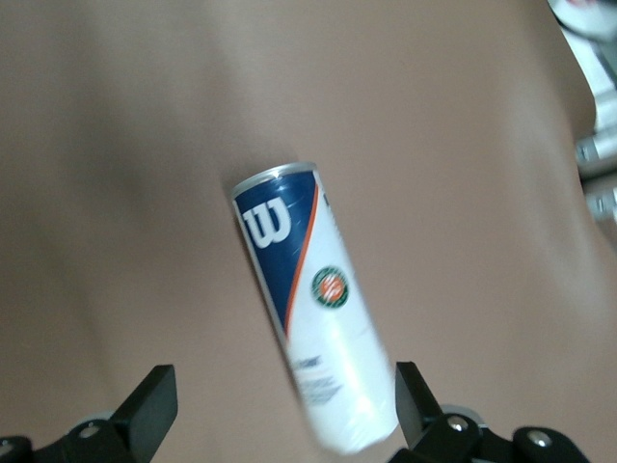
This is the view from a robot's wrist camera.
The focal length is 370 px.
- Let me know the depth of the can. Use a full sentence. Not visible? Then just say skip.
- The camera sees the can at a depth of 263 mm.
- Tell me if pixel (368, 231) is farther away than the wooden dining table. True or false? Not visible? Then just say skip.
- skip
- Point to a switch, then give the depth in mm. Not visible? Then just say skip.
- skip
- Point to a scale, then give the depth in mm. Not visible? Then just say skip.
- skip
